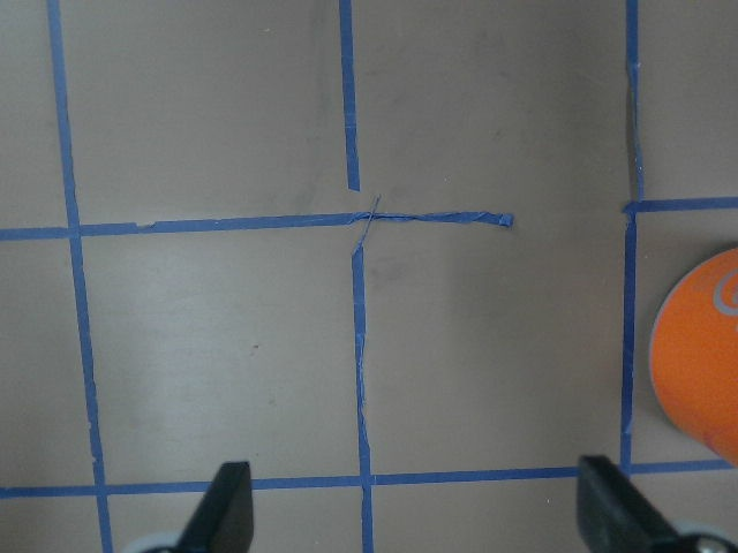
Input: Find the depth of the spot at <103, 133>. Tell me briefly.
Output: The distance from the camera to the spot at <103, 133> is 45.6 cm.
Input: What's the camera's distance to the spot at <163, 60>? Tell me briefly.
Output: The camera sees the spot at <163, 60> at a depth of 44.9 cm.
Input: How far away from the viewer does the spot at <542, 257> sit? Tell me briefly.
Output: The depth of the spot at <542, 257> is 46.9 cm.
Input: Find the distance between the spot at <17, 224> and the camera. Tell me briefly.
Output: The spot at <17, 224> has a depth from the camera of 46.5 cm.
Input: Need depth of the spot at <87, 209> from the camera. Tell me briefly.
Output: The distance from the camera to the spot at <87, 209> is 46.3 cm.
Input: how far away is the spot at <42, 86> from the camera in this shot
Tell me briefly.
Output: Seen from the camera, the spot at <42, 86> lies at a depth of 45.1 cm.
